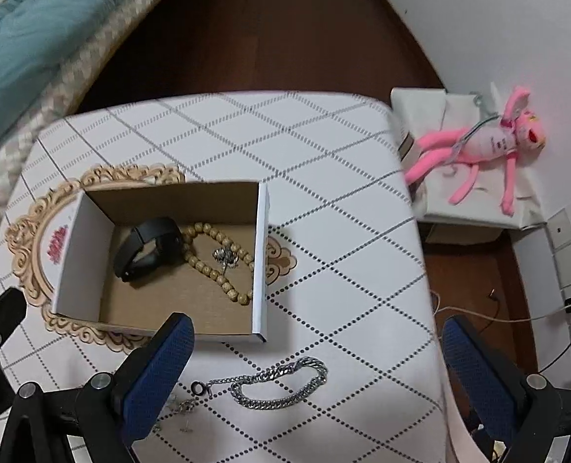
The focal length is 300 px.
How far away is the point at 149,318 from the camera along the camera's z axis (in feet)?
0.840

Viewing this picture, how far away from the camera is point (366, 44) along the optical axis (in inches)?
47.29

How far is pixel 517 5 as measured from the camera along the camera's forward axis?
444 mm

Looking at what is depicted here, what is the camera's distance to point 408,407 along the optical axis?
218mm

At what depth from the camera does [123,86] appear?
106.9cm

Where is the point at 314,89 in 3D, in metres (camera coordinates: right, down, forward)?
(0.098, -0.531, 1.039)

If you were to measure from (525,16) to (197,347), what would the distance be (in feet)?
3.127

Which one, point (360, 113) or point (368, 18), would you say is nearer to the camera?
point (360, 113)

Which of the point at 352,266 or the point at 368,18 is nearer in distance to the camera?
the point at 352,266

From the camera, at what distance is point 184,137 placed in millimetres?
350

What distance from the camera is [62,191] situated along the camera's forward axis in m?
0.321

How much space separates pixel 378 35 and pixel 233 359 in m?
1.577

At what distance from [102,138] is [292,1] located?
1656mm

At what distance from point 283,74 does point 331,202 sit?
96.8 centimetres

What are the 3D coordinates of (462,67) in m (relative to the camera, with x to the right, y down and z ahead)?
(0.591, -0.572, 0.797)

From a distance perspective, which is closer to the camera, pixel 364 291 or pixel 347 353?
pixel 347 353

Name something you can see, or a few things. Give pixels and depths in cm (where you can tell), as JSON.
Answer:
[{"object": "black wristband", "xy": [147, 248]}, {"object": "pink plush toy", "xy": [482, 146], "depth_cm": 59.1}, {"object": "table", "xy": [344, 214], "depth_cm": 30.2}, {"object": "silver chain bracelet", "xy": [280, 382]}, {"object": "small black ring", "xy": [197, 388]}, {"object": "wooden bead bracelet", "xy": [216, 265]}]

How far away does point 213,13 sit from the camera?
1.354 m
